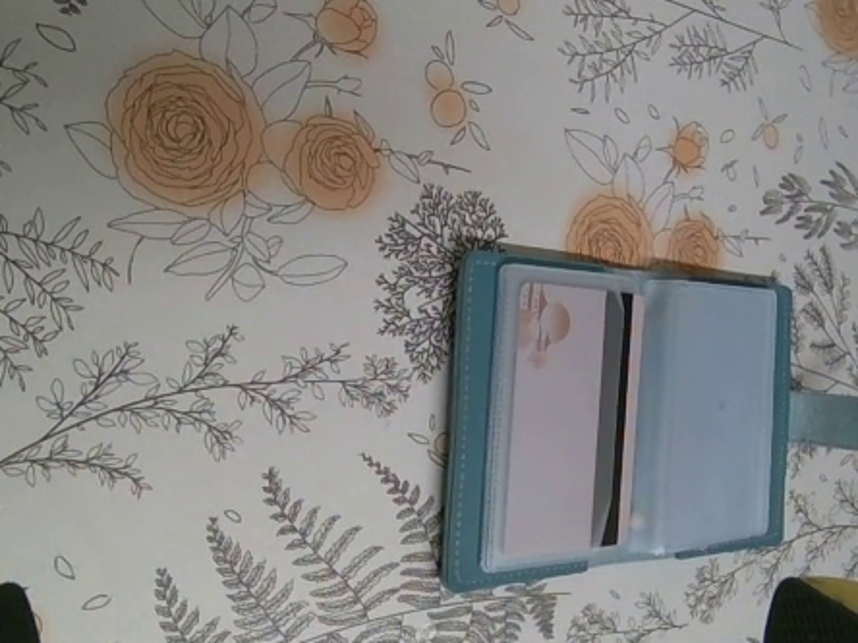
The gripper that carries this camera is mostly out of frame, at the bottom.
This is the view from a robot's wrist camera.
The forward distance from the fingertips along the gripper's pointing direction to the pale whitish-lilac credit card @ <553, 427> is 13.5cm.
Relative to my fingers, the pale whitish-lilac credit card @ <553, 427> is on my right.
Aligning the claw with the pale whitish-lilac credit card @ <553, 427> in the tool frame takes 5.1cm right and 5.8cm down.
